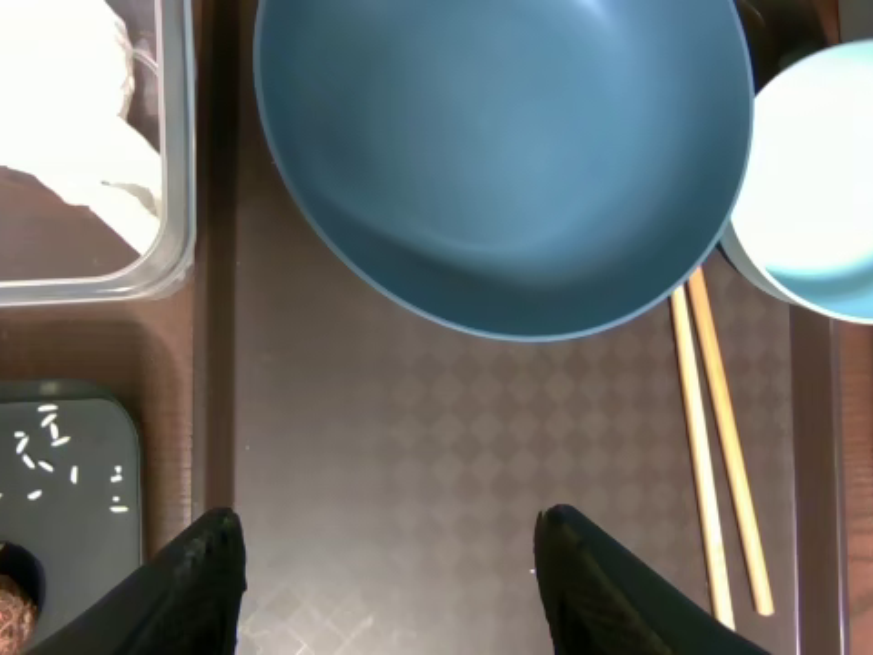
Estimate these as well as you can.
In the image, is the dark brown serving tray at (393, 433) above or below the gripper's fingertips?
In the image, the dark brown serving tray at (393, 433) is above the gripper's fingertips.
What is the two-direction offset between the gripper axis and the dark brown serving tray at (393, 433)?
Shift 1 millimetre to the right and 81 millimetres down.
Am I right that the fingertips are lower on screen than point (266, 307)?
Yes.
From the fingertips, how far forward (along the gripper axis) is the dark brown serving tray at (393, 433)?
It's 139 millimetres.
